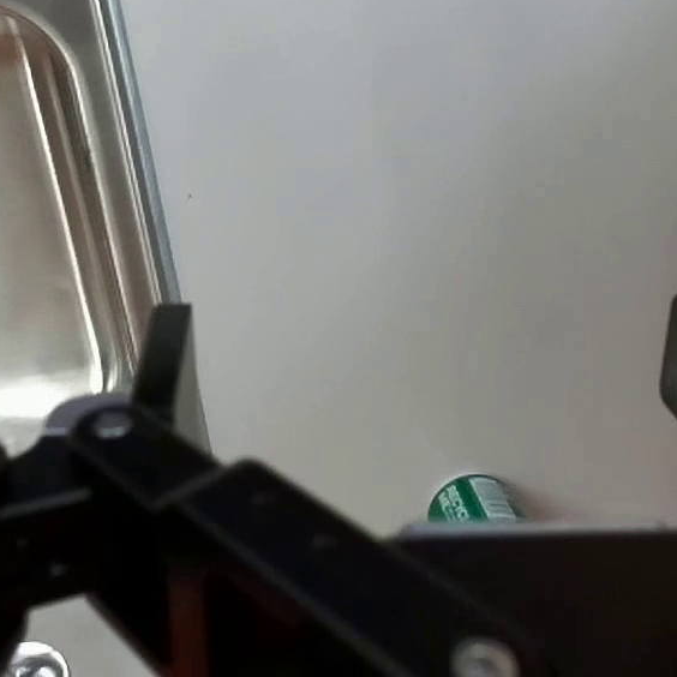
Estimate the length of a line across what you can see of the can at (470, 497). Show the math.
Physical size ≈ 4.8 cm
Edge pixels: (433, 499), (512, 496)
Size in the image = √((512 − 433)² + (499 − 496)²) = 79 px
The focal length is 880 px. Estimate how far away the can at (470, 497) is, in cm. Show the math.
Distance from the camera = focal length × physical size ÷ size in the image = 880 × 4.8 ÷ 79 = 53.5 cm
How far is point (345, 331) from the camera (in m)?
0.520
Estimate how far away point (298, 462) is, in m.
0.548
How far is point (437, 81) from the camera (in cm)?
47.4
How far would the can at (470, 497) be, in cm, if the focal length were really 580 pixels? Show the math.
Distance from the camera = focal length × physical size ÷ size in the image = 580 × 4.8 ÷ 79 = 35.2 cm
